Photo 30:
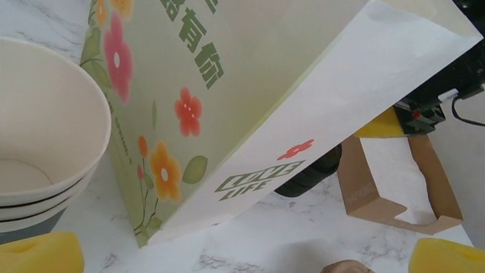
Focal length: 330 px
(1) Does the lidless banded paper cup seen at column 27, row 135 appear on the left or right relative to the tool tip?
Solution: Left, no doubt.
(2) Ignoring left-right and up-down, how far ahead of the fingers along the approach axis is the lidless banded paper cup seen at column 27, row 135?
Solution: The lidless banded paper cup seen at column 27, row 135: 11.9 cm.
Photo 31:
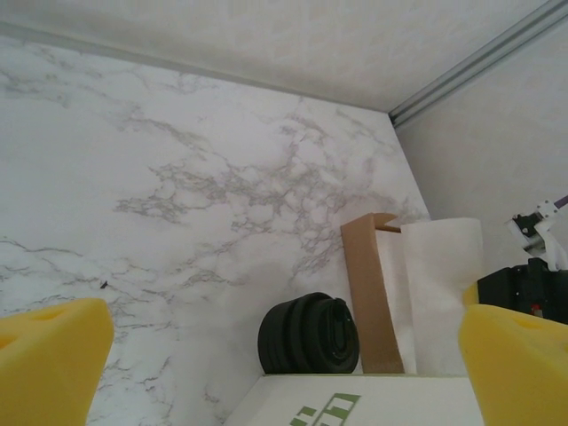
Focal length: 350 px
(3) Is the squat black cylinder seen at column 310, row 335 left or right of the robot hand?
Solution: That's right.
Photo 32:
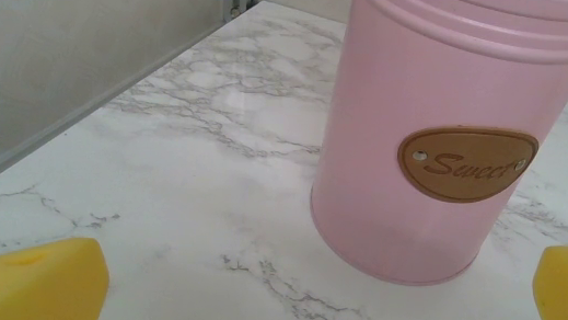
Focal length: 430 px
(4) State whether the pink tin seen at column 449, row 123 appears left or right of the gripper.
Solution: Pretty sure it's right.
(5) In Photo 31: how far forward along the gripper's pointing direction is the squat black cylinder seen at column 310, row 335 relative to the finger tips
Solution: 14.3 cm more.
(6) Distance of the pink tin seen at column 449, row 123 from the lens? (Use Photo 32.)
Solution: 16.2 cm.
